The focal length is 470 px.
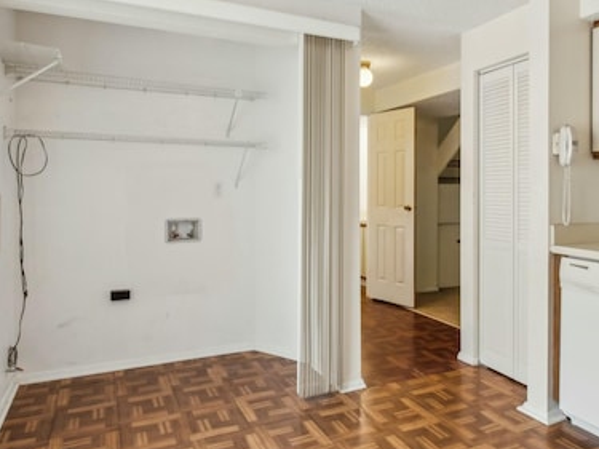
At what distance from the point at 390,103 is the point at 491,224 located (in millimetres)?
2347

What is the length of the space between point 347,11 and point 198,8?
0.98 m

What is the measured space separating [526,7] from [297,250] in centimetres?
216

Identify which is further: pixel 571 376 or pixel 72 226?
pixel 72 226

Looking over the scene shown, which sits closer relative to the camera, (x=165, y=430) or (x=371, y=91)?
(x=165, y=430)

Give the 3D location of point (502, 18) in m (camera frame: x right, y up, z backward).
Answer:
(1.38, 1.40, -3.04)

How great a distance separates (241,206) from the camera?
3.73 m

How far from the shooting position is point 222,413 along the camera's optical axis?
9.04ft

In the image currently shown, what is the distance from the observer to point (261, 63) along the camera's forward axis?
365 centimetres

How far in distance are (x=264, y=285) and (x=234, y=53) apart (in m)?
1.83

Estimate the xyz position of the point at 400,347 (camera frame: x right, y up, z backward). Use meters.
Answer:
(0.82, -0.99, -3.83)

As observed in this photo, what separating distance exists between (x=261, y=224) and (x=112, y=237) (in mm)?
1074

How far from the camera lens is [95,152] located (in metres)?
3.27

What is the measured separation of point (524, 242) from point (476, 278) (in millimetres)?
507

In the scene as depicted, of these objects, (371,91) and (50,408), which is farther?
(371,91)

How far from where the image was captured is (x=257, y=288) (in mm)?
3778

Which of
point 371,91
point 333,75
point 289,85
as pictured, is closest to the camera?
point 333,75

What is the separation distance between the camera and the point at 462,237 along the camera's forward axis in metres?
3.53

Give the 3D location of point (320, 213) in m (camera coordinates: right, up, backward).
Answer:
(0.13, 0.07, -2.93)

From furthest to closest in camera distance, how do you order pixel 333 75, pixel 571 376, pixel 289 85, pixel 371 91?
pixel 371 91
pixel 289 85
pixel 333 75
pixel 571 376

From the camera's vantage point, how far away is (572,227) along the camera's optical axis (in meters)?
2.58

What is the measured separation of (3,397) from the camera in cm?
284

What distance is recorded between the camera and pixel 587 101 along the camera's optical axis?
264 centimetres
